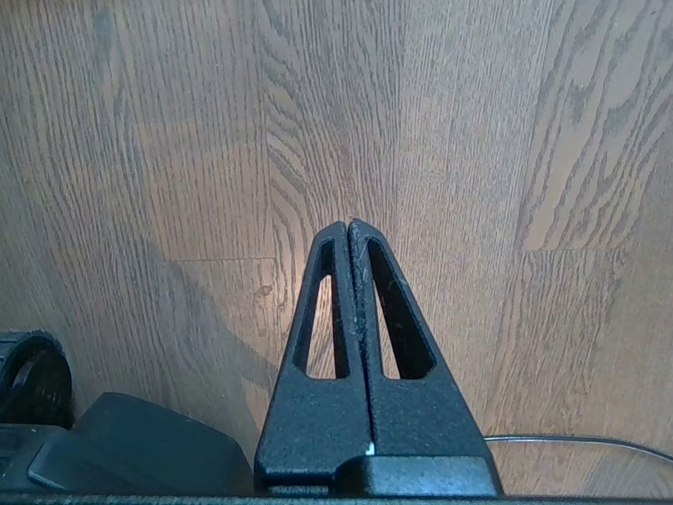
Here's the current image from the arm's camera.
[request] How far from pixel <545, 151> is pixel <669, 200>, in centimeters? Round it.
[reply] Somewhere around 14 centimeters.
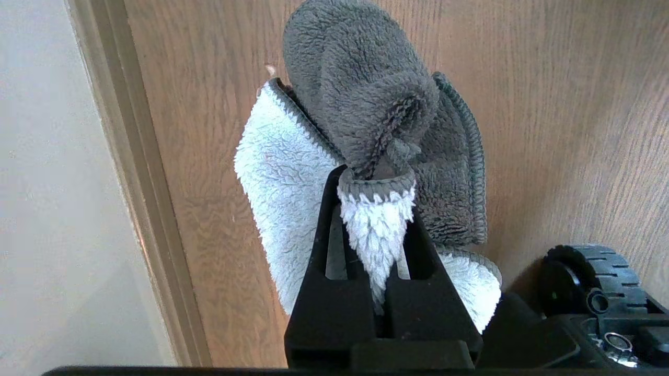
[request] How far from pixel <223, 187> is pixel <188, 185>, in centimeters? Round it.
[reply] Somewhere around 5 centimeters.
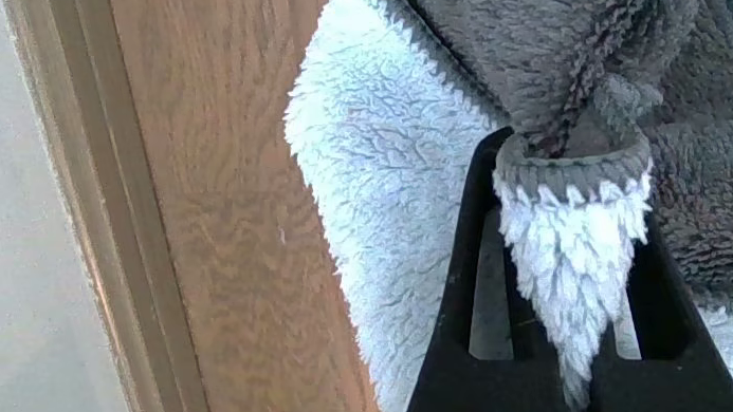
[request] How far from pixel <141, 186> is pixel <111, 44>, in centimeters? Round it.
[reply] Somewhere around 10 centimeters.
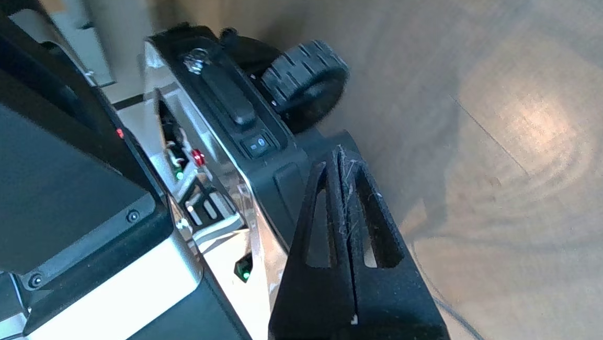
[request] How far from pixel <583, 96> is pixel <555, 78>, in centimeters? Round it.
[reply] Somewhere around 3 centimeters.
